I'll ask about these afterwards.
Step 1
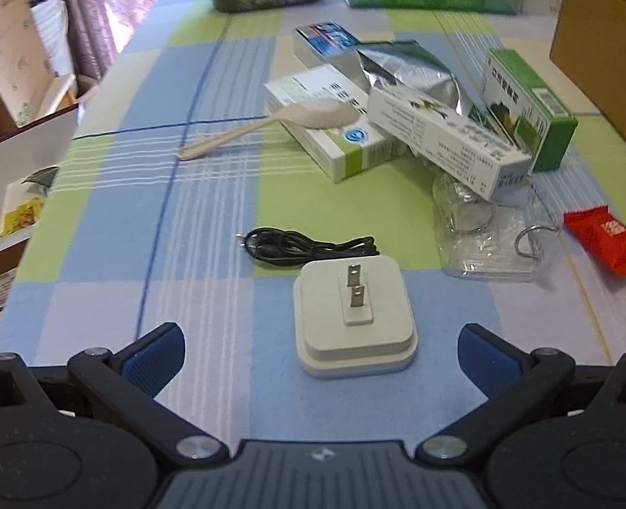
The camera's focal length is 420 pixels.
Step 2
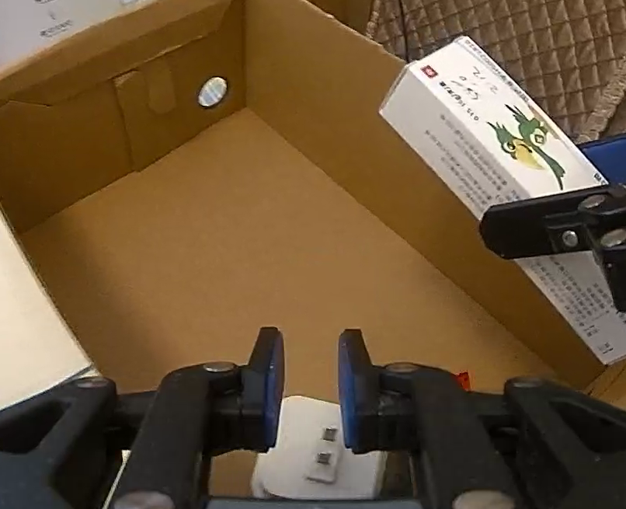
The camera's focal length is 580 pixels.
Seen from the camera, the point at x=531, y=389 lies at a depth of 9.3 cm.
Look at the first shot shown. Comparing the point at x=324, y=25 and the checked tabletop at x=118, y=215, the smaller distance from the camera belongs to the checked tabletop at x=118, y=215.
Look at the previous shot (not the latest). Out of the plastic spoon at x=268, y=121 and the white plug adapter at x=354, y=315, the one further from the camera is the plastic spoon.
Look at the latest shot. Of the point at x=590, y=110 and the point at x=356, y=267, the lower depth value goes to the point at x=356, y=267.
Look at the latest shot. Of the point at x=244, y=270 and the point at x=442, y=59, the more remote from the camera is the point at x=244, y=270.
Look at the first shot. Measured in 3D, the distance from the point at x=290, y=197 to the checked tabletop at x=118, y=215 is 13.6 cm.
